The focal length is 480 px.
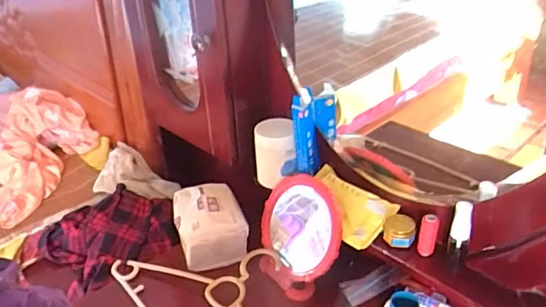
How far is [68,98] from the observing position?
123.5 cm

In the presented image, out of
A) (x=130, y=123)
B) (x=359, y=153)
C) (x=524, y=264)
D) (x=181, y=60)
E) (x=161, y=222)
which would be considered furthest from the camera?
(x=130, y=123)

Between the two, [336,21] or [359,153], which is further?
[336,21]

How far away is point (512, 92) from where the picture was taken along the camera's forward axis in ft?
7.438

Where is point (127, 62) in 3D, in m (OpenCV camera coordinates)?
(-0.293, -0.183, 0.975)

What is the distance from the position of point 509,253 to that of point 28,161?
985 millimetres

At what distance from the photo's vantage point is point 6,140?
3.736 feet

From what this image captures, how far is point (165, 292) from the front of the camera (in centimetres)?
70.2

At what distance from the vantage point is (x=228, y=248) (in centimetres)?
73.3

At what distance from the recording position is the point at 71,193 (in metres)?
1.045

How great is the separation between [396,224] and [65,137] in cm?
88.1

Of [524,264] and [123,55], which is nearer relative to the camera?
[524,264]

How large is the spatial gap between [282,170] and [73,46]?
689mm

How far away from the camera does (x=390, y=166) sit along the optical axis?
72.8 centimetres

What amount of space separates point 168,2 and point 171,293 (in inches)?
17.39

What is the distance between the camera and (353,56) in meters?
1.621

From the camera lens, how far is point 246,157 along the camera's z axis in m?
0.879

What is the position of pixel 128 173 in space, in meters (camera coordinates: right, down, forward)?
(-0.301, 0.041, 1.006)

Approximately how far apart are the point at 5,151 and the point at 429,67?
49.62 inches

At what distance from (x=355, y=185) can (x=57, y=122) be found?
2.569 ft

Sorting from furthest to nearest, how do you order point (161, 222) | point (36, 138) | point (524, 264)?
point (36, 138) → point (161, 222) → point (524, 264)

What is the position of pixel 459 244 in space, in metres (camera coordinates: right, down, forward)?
(0.215, 0.104, 0.557)

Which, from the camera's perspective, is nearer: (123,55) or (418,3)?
(123,55)
